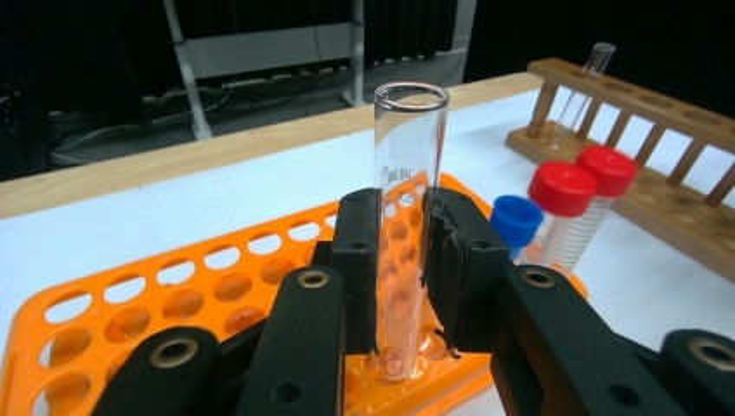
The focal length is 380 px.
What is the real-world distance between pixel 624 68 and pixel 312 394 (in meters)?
1.23

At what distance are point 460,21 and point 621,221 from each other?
264.0 centimetres

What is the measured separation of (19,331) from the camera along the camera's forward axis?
0.516 feet

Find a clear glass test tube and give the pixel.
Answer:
(408, 217)

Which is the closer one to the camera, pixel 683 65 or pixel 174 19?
pixel 683 65

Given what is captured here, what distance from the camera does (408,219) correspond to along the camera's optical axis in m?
0.08

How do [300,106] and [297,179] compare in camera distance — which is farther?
[300,106]

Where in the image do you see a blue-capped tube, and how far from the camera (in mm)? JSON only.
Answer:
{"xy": [517, 221], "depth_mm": 121}

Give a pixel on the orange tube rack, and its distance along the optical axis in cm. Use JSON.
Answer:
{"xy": [174, 295], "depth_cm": 17.5}

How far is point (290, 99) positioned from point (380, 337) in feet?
6.56

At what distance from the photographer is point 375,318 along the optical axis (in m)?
0.09

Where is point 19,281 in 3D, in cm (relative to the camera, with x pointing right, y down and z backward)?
(-22.0, 4.6, -23.6)

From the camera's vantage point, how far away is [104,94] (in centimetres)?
143.0

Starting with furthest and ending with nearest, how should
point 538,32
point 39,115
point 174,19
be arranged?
point 39,115 > point 174,19 > point 538,32

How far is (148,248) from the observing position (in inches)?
10.32

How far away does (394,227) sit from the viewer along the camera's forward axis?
7.9 cm

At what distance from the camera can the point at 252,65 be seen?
63.06 inches

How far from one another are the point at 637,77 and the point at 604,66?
0.86 metres

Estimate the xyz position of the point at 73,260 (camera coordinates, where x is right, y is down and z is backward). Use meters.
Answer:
(-0.198, 0.035, -0.251)

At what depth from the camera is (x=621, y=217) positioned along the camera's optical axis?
1.001ft
